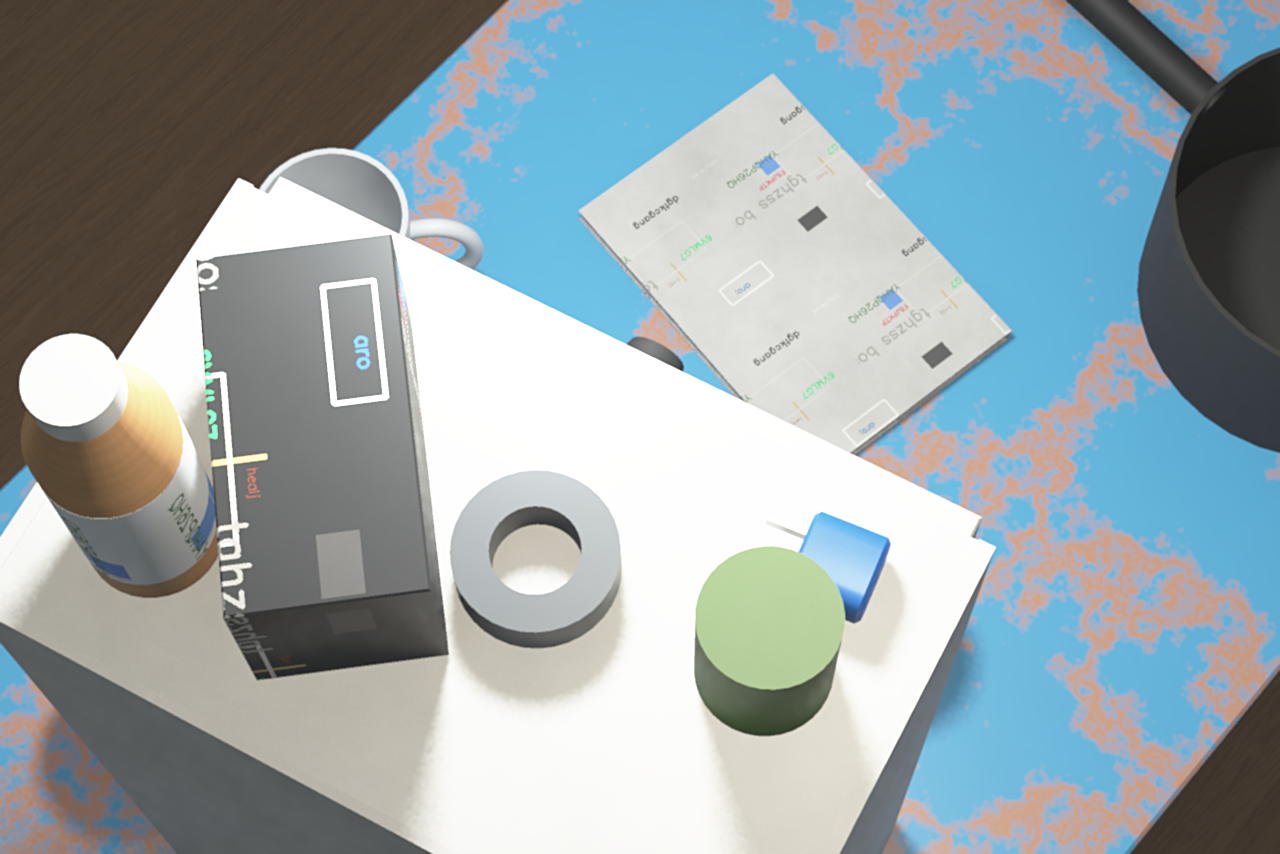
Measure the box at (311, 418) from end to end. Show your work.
True size: about 14.5 cm
Edges: (292, 246), (340, 669)
Size in pixels = sqrt((340 - 292)^2 + (669 - 246)^2) = 426 px
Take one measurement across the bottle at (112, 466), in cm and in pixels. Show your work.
True size: about 4.8 cm
Edges: (48, 499), (185, 430)
Size in pixels = sqrt((185 - 48)^2 + (499 - 430)^2) = 153 px
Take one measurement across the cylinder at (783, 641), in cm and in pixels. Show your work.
True size: about 4.7 cm
Edges: (694, 638), (840, 644)
Size in pixels = sqrt((840 - 694)^2 + (644 - 638)^2) = 146 px
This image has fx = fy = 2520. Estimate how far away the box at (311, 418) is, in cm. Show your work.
Depth = focal length * true size / size in pixels = 2520 * 14.5 / 426 = 85.8 cm
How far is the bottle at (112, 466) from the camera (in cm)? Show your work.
Depth = focal length * true size / size in pixels = 2520 * 4.8 / 153 = 79.1 cm
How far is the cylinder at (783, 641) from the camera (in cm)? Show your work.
Depth = focal length * true size / size in pixels = 2520 * 4.7 / 146 = 81.1 cm
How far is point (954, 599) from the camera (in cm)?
87.5
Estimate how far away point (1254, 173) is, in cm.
143.4
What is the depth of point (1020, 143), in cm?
144.7
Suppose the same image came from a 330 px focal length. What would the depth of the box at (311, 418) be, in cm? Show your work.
Depth = focal length * true size / size in pixels = 330 * 14.5 / 426 = 11.2 cm
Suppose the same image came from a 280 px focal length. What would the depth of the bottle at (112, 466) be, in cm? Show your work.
Depth = focal length * true size / size in pixels = 280 * 4.8 / 153 = 8.8 cm
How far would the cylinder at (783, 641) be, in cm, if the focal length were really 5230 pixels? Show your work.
Depth = focal length * true size / size in pixels = 5230 * 4.7 / 146 = 168.4 cm
